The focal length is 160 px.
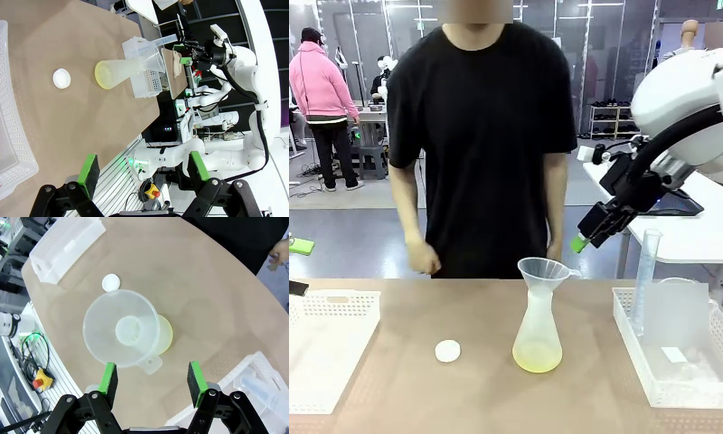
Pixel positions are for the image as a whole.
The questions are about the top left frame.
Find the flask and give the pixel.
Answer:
(120, 73)

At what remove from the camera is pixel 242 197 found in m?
0.084

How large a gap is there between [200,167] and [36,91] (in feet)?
1.222

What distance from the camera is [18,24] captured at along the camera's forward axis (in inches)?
10.53

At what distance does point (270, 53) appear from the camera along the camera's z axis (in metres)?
3.432

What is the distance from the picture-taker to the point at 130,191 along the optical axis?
0.851m

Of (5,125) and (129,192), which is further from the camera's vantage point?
(129,192)

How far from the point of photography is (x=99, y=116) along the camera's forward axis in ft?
1.721

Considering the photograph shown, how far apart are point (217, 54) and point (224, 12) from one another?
4.741 m

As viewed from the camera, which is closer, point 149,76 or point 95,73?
point 95,73

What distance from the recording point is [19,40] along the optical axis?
0.916 feet

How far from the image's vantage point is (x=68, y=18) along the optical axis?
0.424m

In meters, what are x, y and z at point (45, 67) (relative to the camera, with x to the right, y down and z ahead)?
(-0.250, -0.112, 0.350)

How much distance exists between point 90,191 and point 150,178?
0.994 meters

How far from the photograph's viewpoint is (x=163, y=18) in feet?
14.484

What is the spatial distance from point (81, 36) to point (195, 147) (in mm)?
723

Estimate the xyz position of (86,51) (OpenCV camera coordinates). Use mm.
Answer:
(-192, -201, 495)

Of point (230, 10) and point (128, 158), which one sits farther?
point (230, 10)
